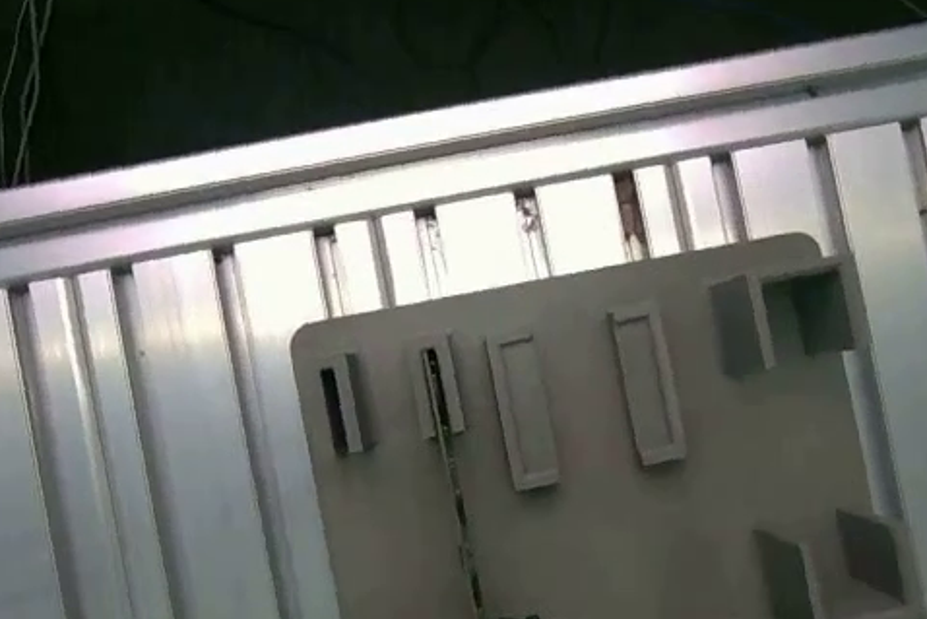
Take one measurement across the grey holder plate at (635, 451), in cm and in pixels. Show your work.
Actual size ≈ 20.5 cm
Edges: (337, 586), (865, 486)
Size in pixels = sqrt((865 - 337)^2 + (586 - 486)^2) = 537 px
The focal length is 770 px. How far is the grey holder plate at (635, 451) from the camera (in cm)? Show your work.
Distance = focal length * actual size / size in pixels = 770 * 20.5 / 537 = 29.4 cm
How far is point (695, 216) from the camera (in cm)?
30.2
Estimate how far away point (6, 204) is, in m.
0.292
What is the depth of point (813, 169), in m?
0.308
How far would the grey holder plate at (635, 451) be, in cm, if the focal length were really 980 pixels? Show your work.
Distance = focal length * actual size / size in pixels = 980 * 20.5 / 537 = 37.4 cm
